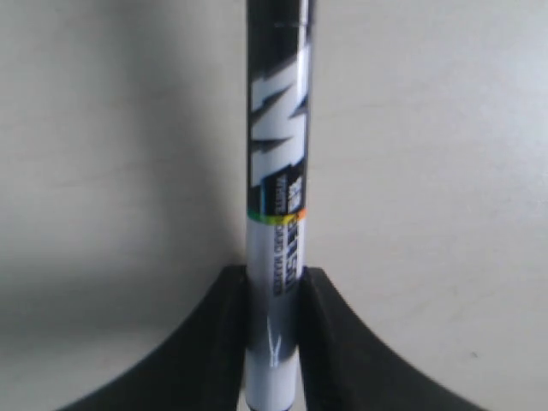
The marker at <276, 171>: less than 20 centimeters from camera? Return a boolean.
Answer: True
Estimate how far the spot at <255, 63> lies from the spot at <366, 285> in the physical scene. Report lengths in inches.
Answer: Straight line: 3.3 inches.
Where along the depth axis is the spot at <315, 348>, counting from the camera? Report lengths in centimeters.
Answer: Maybe 8.3 centimeters.
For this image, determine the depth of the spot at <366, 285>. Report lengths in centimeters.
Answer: Roughly 13.8 centimeters from the viewpoint.
